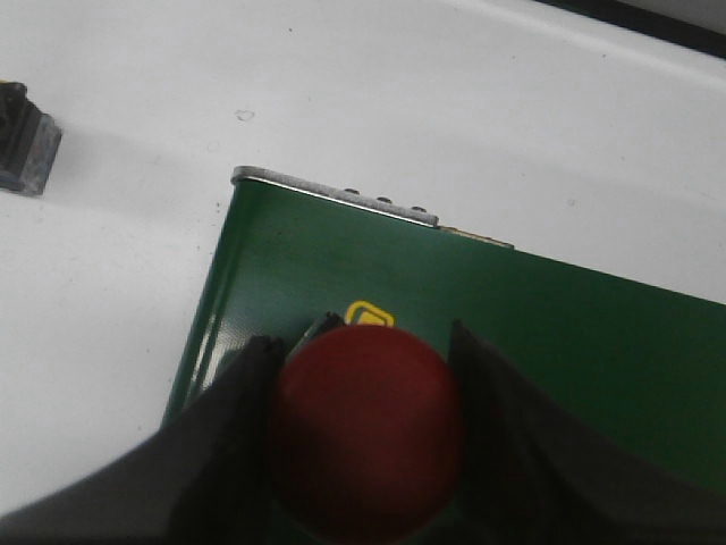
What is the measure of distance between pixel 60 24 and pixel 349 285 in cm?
20.9

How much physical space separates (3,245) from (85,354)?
0.063 metres

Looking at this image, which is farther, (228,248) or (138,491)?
(228,248)

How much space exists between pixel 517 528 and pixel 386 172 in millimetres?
225

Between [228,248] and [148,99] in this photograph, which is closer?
[228,248]

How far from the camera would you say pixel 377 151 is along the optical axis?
0.294 meters

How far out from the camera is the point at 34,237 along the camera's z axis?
0.259 m

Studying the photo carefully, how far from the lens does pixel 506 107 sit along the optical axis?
0.312 meters

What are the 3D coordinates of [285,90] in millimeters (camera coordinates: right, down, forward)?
(-41, -82, 294)

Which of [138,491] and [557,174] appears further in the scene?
[557,174]

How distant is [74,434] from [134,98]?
0.160 meters

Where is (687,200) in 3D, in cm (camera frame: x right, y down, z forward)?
(18.3, -2.6, 31.6)

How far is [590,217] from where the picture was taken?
305 millimetres

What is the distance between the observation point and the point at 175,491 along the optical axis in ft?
0.216

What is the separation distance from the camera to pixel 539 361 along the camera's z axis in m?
0.212

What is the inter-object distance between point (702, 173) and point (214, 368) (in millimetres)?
290

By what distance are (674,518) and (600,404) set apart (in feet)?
0.537

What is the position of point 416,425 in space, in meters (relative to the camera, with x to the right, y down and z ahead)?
(0.010, 0.032, 0.101)

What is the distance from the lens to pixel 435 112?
0.999ft

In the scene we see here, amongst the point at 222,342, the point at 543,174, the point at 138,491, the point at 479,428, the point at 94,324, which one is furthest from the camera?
the point at 543,174

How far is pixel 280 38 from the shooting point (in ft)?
0.984

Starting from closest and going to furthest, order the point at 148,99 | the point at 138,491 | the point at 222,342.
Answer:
the point at 138,491 → the point at 222,342 → the point at 148,99

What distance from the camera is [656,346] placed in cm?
22.0
